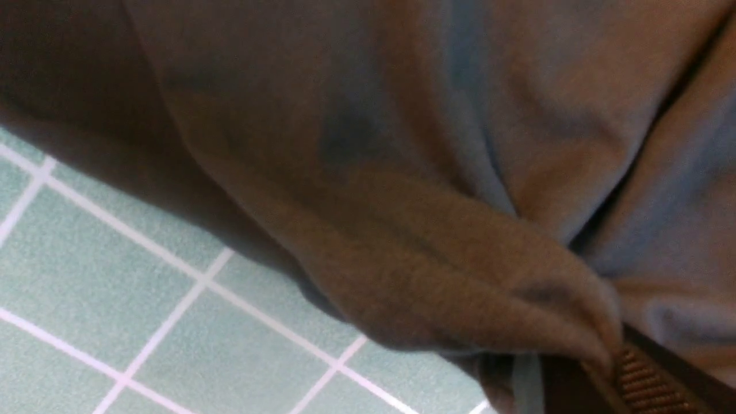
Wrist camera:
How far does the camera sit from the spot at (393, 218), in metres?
0.116 metres.
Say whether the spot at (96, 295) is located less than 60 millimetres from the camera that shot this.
No
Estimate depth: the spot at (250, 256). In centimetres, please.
Its depth is about 13.5 centimetres.
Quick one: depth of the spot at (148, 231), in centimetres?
Around 14.0 centimetres.
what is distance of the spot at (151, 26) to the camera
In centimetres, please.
Maybe 11.2 centimetres.
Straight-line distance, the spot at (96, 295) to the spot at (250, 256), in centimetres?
That's roughly 4.7 centimetres.
